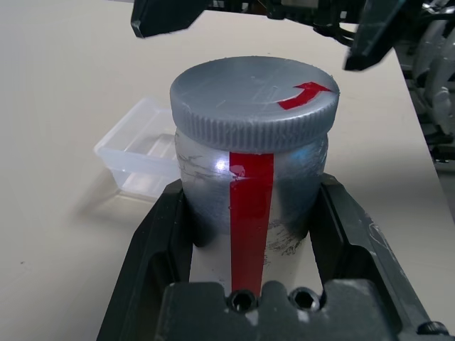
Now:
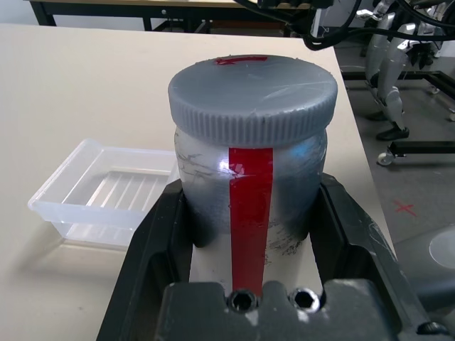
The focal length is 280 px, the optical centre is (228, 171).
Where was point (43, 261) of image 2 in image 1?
[100, 207]
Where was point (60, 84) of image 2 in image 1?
[114, 53]
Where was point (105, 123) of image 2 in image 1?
[156, 91]
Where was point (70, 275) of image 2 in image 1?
[125, 223]
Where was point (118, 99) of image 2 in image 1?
[168, 71]
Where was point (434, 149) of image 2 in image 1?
out of view
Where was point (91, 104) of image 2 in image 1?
[142, 73]
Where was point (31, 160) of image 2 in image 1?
[88, 118]
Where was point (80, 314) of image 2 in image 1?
hidden
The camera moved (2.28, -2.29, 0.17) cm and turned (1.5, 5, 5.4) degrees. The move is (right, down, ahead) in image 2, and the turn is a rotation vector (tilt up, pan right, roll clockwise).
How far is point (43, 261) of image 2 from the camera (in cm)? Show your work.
Match in image 1: (100, 207)
Lens distortion: small
With the camera's turn undone = (100, 207) rotated by (-1.5, -5, -5.4) degrees = (73, 230)
Disparity in y = 230 - 261 = -31 px
Pixels from centre = 230 - 171 = 59 px
Depth = (focal length * move down - pixels from centre * move ahead) / disparity = (280 * (-2.29) - 59 * 0.17) / (-31) = (-641.2 - 10.03) / (-31) = -651.23 / (-31) = 21.0 cm
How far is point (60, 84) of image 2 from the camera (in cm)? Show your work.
Match in image 1: (114, 53)
Lens distortion: small
With the camera's turn undone = (114, 53) rotated by (-1.5, -5, -5.4) degrees = (75, 69)
Disparity in x = 75 - 60 = 15 px
Pixels from centre = 75 - 228 = -153 px
Depth = (focal length * move right - pixels from centre * move ahead) / disparity = (280 * 2.28 - (-153) * 0.17) / 15 = (638.4 - (-26.01)) / 15 = 664.41 / 15 = 44.3 cm
